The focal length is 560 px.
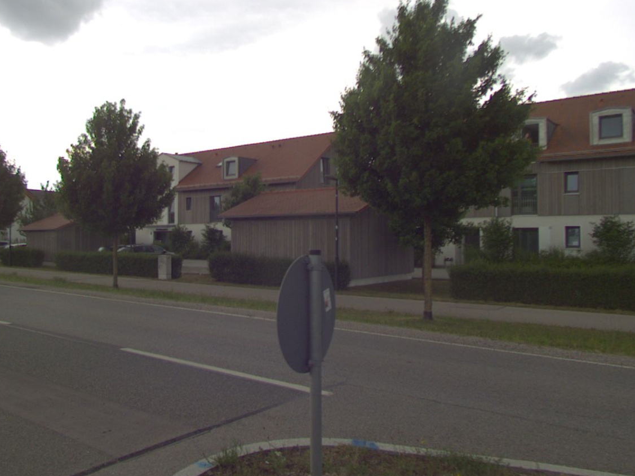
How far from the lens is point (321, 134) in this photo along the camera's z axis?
46313 mm

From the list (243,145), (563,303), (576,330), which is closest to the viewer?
(576,330)

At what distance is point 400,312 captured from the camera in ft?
48.9

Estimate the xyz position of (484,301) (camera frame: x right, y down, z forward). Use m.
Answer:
(4.83, 1.80, 17.74)

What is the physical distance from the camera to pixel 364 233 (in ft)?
76.0

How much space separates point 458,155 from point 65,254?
1032 inches

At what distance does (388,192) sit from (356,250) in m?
10.0

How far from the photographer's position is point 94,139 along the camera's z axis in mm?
19693

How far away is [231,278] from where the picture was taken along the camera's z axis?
961 inches

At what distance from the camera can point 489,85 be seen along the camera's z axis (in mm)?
13065

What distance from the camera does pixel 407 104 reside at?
1289cm

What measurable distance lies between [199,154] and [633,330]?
45.7 m

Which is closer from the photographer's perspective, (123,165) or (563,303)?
(563,303)

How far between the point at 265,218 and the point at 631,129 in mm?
19475

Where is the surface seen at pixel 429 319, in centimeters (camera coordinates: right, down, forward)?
(245, 177, 1325)

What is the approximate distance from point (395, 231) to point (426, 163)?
11.7m

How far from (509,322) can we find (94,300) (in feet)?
30.7

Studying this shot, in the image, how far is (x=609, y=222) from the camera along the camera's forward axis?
29.7 m

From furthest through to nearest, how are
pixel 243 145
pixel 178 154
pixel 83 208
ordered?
1. pixel 178 154
2. pixel 243 145
3. pixel 83 208

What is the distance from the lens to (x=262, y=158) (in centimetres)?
4631

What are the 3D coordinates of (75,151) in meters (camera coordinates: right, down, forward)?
(-8.36, -2.92, 18.40)

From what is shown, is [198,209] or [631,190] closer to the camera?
[631,190]

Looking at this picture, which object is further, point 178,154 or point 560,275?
point 178,154
